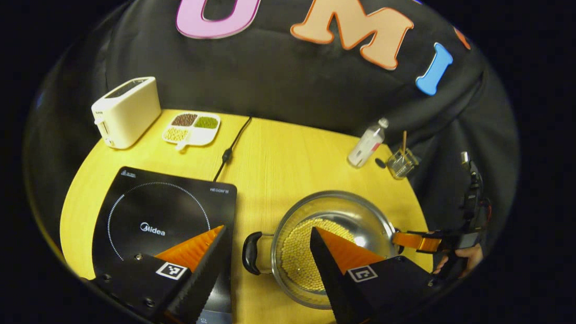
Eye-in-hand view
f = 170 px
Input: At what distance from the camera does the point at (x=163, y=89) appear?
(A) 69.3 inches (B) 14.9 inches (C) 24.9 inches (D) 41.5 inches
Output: (B)
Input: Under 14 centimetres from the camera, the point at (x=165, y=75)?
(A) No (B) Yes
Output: (A)
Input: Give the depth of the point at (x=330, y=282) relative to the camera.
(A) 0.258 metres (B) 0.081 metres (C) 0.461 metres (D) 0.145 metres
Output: (B)
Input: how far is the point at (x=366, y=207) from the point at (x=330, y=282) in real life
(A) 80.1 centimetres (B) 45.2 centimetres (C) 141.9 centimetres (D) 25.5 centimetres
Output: (D)
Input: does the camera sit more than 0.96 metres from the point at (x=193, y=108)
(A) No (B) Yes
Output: (A)
